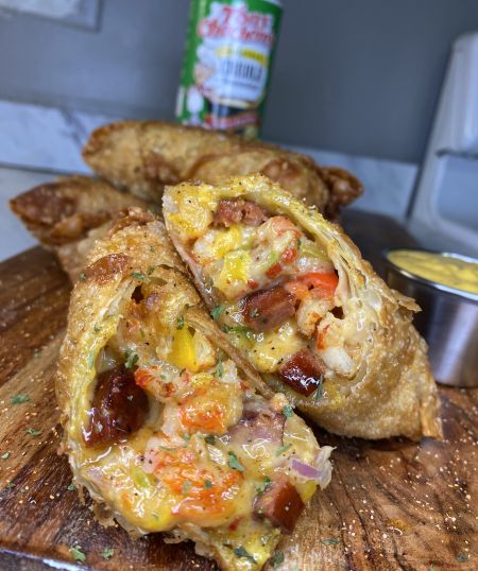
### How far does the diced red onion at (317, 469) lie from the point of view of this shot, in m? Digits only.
0.269

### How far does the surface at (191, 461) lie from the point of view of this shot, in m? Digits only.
0.260

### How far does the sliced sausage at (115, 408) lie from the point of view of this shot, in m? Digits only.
0.265

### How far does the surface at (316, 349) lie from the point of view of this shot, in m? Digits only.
0.306

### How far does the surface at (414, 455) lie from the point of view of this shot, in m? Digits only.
0.321

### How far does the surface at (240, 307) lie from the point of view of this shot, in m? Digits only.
0.310

